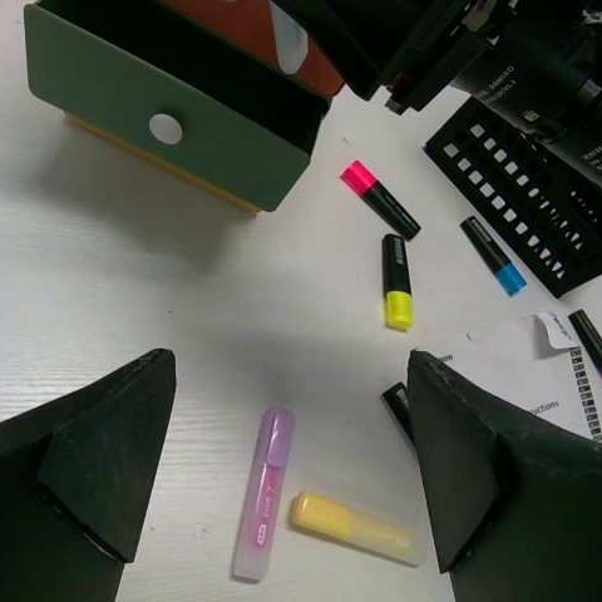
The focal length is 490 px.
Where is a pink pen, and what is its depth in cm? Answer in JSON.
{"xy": [253, 551], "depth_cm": 33.2}
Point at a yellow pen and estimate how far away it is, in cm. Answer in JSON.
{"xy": [322, 514], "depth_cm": 35.5}
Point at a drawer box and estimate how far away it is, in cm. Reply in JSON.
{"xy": [119, 63], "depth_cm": 29.7}
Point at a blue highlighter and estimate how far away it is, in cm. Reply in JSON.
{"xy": [489, 251], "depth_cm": 58.3}
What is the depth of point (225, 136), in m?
0.327
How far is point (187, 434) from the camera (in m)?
0.354
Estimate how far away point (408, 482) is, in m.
0.416
